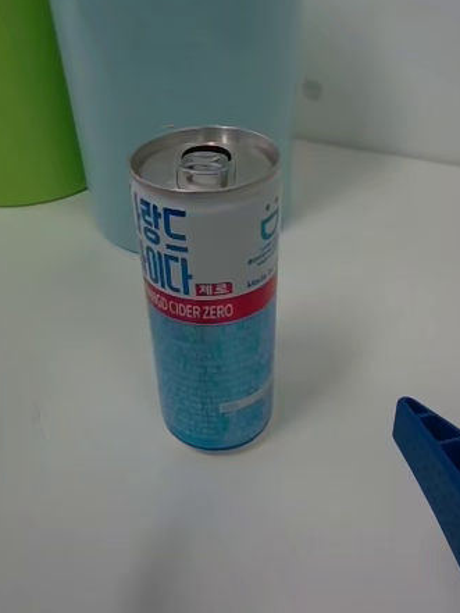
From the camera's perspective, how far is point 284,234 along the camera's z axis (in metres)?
0.39

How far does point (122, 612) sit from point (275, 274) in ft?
0.43

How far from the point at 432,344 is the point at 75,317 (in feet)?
0.66

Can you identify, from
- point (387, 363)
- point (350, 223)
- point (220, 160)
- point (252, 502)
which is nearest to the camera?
point (220, 160)

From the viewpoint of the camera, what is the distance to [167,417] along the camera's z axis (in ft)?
0.82

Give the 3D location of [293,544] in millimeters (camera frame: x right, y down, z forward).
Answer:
(24, 91, 218)

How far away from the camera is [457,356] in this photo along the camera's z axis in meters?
0.29

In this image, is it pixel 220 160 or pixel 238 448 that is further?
pixel 238 448

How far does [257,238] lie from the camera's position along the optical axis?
181 mm

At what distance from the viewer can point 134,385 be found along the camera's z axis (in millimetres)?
281

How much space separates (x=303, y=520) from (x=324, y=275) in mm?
165

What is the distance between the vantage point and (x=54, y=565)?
0.689 ft

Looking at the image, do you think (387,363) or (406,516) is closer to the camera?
(406,516)

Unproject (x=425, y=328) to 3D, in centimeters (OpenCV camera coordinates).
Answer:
(10.8, 1.2, 31.2)

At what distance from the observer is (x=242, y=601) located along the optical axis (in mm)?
202

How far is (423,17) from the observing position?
41.0cm

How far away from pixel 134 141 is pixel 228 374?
0.548ft

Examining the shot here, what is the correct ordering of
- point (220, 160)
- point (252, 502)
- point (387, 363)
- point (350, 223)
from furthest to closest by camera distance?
point (350, 223) → point (387, 363) → point (252, 502) → point (220, 160)

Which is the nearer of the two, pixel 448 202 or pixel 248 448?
pixel 248 448

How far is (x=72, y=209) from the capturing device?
1.381ft

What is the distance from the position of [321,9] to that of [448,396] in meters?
0.33

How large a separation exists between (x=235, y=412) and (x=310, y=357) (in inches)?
3.03

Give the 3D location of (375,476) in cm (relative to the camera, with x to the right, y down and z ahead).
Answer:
(6.1, 7.1, 24.1)
